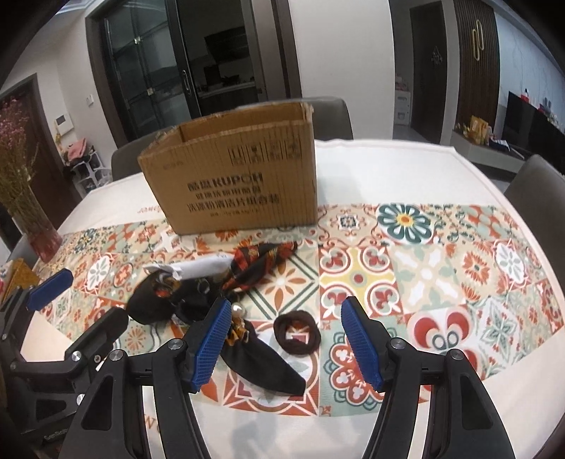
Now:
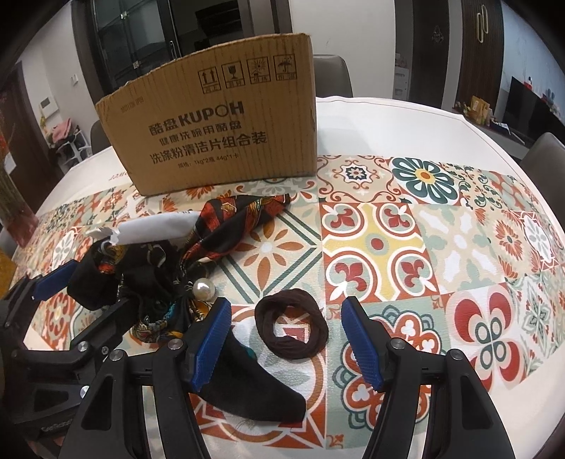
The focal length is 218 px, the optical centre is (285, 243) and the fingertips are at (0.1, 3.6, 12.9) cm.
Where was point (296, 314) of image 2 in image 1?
[301, 326]
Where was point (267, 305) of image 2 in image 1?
[281, 320]
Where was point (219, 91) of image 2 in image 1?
[244, 165]
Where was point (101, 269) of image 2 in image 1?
[158, 294]
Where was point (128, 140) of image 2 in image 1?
[168, 191]
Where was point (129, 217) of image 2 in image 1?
[167, 251]
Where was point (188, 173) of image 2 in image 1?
[217, 220]
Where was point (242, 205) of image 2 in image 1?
[263, 251]
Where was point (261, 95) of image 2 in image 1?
[275, 169]
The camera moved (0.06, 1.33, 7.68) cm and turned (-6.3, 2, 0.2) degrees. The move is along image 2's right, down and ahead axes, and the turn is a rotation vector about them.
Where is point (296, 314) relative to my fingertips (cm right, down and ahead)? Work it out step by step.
In image 1: (301, 326)
Lens distortion: too large to triangulate
Depth: about 13.9 cm
Right of the camera: about 0.7 cm
Down from the camera: about 4.7 cm
Offset = (right, down, depth) - fingertips = (0.7, 4.7, 13.9) - (0.1, 3.6, 12.9) = (0.6, 1.1, 1.0) cm
Between the fingers? maybe
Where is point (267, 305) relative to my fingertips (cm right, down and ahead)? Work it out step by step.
In image 1: (281, 320)
Lens distortion: too large to triangulate
Depth: about 13.7 cm
Right of the camera = (x - centre x) * depth / focal length = (267 - 285) * 13.7 / 218 = -1.1 cm
Down from the camera = (y - centre y) * depth / focal length = (305 - 243) * 13.7 / 218 = 3.9 cm
Offset = (right, down, depth) - fingertips = (-1.1, 3.9, 13.7) - (0.1, 3.6, 12.9) = (-1.2, 0.3, 0.8) cm
Between the fingers? maybe
